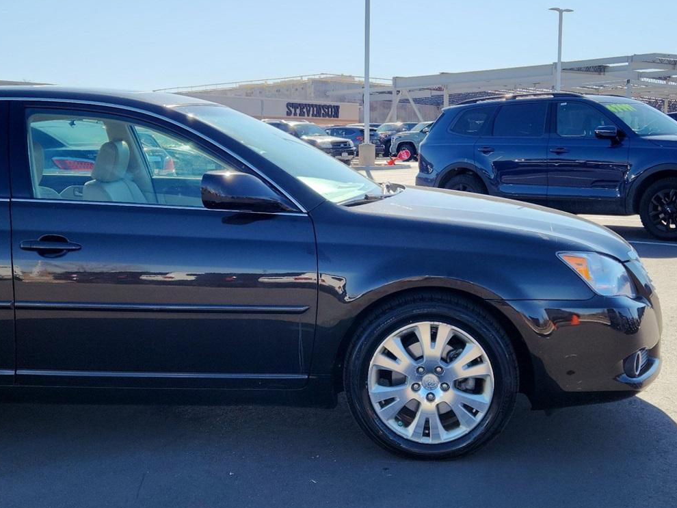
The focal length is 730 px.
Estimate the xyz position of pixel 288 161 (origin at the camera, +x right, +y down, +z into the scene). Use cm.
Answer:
(-26, -48, 377)

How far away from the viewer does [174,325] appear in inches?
130

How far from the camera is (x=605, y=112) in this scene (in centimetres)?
907

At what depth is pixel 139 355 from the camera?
3.34m

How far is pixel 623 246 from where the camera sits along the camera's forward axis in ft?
12.0

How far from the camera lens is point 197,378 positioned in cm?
337

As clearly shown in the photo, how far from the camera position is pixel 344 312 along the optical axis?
3.26 m

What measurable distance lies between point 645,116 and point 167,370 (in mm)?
7889

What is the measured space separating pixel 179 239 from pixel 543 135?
7.15 metres

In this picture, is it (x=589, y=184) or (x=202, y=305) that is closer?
(x=202, y=305)

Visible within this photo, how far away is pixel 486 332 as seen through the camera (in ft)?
10.6

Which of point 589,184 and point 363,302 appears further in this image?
point 589,184

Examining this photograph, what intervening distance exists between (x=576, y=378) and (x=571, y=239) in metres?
0.64

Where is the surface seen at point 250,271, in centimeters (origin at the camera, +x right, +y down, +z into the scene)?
(-39, 8, 325)

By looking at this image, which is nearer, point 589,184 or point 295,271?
point 295,271

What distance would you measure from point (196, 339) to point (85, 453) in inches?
32.9

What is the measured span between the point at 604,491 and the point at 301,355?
142 cm

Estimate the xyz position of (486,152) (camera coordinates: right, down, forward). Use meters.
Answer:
(1.98, -1.36, 9.72)

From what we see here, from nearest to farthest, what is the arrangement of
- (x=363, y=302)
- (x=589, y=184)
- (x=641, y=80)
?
(x=363, y=302)
(x=589, y=184)
(x=641, y=80)

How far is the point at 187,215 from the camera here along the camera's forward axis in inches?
132

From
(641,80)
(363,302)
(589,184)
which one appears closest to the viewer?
(363,302)

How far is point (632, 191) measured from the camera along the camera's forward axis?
8.83 meters

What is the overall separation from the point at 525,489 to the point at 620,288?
3.35 ft
